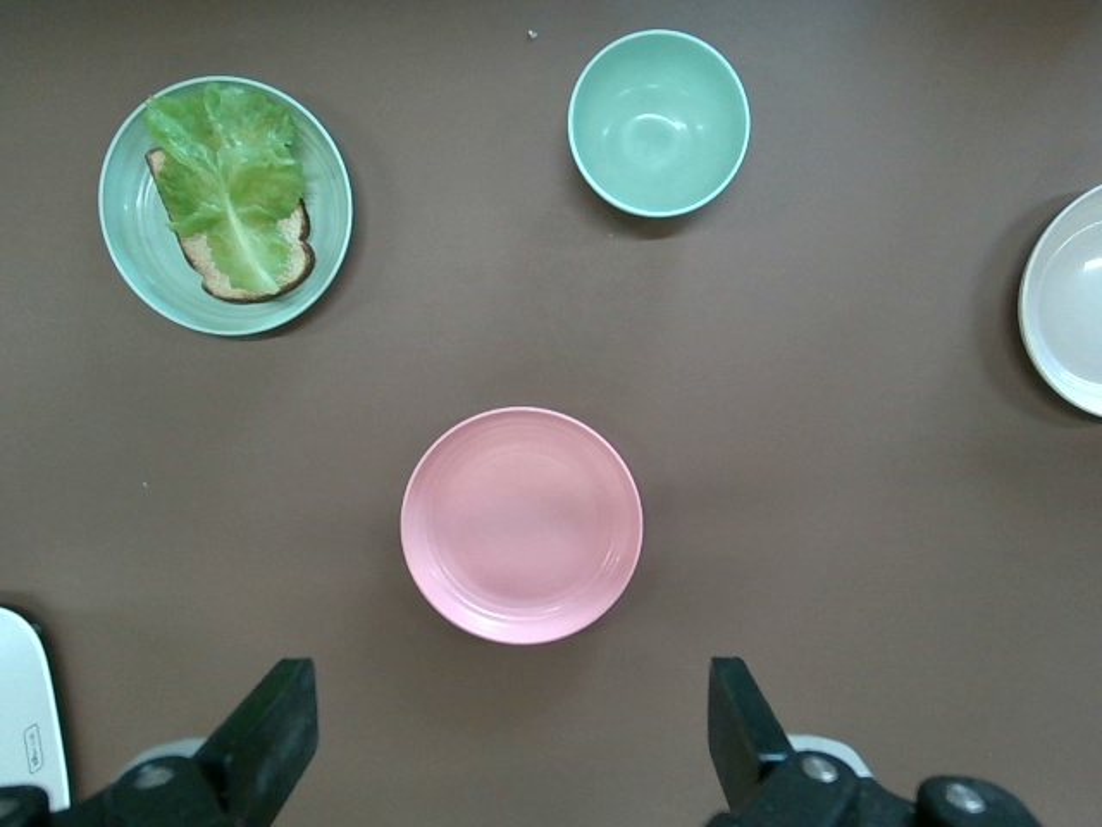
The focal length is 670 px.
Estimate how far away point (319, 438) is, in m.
0.561
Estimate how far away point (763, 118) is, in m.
0.538
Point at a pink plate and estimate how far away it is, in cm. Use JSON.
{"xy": [522, 512], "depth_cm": 56.5}
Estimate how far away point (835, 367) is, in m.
0.556
